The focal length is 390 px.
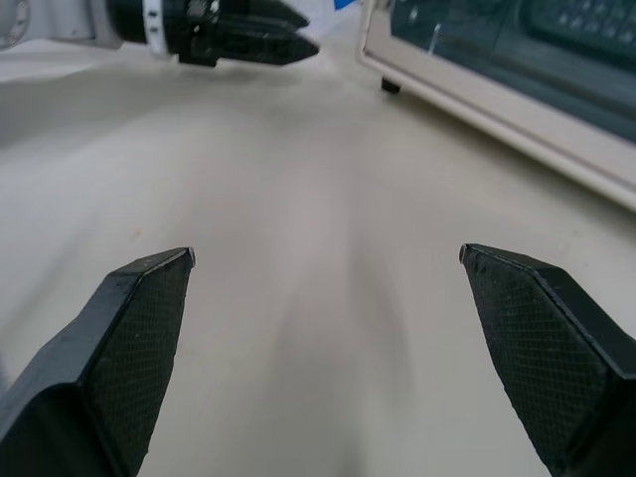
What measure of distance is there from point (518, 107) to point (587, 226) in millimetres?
81

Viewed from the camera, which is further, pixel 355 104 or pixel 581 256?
pixel 355 104

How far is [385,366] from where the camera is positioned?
15.4cm

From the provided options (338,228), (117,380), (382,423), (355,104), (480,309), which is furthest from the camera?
(355,104)

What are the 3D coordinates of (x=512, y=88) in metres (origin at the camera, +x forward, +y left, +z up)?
(0.232, -0.119, 0.089)

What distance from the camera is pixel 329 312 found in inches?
6.64

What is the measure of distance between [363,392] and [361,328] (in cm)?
2.7

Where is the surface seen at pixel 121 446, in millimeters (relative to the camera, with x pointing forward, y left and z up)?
(63, 31, -34)

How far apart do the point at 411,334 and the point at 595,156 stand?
0.147 metres

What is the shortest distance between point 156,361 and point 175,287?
0.019 meters

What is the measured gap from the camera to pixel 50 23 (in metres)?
0.252

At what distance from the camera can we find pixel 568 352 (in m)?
0.063

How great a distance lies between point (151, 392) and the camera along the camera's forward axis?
0.240 feet

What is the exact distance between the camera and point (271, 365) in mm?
149

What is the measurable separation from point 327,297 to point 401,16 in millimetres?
207

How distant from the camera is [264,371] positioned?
147mm

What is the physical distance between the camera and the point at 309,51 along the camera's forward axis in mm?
294

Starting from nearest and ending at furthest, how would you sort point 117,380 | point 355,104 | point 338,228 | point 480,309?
point 117,380
point 480,309
point 338,228
point 355,104

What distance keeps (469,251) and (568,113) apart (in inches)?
6.60

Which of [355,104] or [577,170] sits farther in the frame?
[355,104]

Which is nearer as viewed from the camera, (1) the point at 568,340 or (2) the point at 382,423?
(1) the point at 568,340

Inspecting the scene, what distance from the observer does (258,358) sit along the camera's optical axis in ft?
0.492

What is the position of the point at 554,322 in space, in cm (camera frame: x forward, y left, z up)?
(6.7, -4.1, -1.4)
